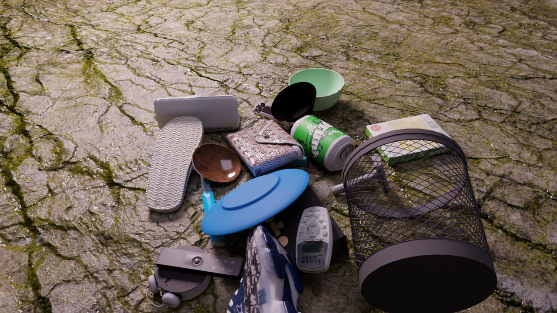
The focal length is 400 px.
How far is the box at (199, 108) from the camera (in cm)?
103.8
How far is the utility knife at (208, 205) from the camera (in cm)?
83.6
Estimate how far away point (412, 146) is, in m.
0.946
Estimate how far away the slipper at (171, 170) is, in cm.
91.4
